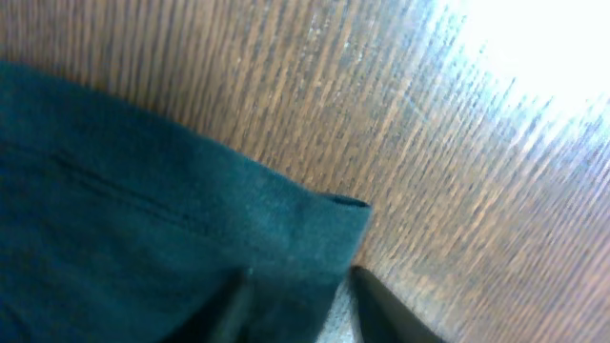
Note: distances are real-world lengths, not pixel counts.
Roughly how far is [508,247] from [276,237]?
68mm

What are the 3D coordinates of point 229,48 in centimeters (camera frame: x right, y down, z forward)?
(-1.8, -3.0, 7.5)

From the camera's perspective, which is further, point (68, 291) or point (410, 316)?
point (68, 291)

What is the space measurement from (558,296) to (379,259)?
58mm

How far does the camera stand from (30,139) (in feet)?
0.26

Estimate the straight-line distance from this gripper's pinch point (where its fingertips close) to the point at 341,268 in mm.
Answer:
14

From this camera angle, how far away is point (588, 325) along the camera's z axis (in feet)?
0.32

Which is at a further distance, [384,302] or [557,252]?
[557,252]

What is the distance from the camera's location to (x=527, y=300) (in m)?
0.10

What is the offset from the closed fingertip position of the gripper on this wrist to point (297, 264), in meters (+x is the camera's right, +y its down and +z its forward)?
(-0.001, -0.008, -0.007)

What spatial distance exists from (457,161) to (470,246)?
0.03 m

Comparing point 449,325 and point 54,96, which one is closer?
point 54,96

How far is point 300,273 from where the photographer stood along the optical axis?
0.09 meters

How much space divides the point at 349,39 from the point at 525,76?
0.04 m

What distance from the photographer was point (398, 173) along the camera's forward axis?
84 millimetres

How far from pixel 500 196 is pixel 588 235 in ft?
0.10

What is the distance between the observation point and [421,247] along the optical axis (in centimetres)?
9.1

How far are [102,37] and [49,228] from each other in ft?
0.18

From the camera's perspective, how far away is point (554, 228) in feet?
0.29

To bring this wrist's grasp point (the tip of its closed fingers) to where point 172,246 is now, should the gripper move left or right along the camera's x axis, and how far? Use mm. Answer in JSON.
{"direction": "left", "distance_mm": 36}

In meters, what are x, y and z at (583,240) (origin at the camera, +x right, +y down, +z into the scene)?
(0.081, 0.020, 0.088)

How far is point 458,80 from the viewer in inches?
2.96

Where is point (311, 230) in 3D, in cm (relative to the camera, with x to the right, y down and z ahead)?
(0.2, 1.6, 8.5)

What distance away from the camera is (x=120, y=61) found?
77 millimetres
